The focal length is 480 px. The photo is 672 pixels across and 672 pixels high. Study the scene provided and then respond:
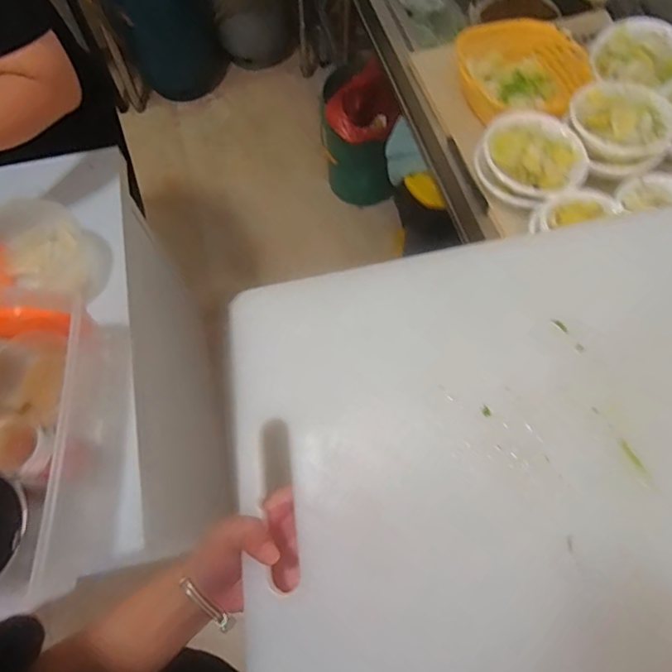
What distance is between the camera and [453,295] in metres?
0.373

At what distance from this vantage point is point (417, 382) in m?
0.363

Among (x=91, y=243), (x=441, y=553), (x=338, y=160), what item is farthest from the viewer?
(x=338, y=160)

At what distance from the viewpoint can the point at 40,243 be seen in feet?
2.525

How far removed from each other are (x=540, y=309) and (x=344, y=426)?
17.2 cm

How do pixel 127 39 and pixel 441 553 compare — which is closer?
pixel 441 553

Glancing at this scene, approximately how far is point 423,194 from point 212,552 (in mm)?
980

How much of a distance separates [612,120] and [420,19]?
62.0 cm

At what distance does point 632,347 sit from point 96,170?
865 mm

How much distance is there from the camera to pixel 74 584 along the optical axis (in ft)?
1.888

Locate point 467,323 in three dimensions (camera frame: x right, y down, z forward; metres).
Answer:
(0.100, -0.010, 0.366)

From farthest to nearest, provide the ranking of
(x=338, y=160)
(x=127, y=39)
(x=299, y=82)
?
(x=299, y=82) → (x=127, y=39) → (x=338, y=160)

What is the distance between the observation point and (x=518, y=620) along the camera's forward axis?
0.981 feet

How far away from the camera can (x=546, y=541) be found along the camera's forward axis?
1.007 ft

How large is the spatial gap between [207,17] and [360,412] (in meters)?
1.861

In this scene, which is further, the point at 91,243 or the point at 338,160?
the point at 338,160

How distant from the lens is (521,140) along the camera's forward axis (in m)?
0.793

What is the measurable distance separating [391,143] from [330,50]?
1.000m

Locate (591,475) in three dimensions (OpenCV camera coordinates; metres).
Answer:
(0.168, 0.092, 0.314)

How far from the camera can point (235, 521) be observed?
0.339 m

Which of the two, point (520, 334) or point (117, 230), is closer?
point (520, 334)

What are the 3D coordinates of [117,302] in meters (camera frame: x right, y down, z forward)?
(-0.340, -0.052, 0.742)

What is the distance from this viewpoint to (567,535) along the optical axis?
30.6 cm
